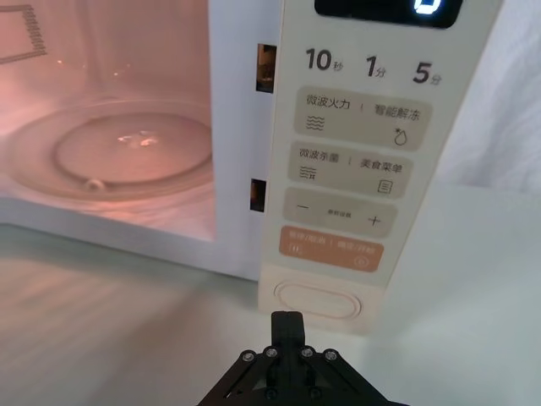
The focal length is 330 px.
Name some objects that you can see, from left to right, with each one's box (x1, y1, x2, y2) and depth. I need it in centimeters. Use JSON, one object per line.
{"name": "white microwave oven", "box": [0, 0, 281, 279], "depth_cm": 39.5}
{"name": "round glass turntable plate", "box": [7, 101, 212, 200], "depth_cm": 34.6}

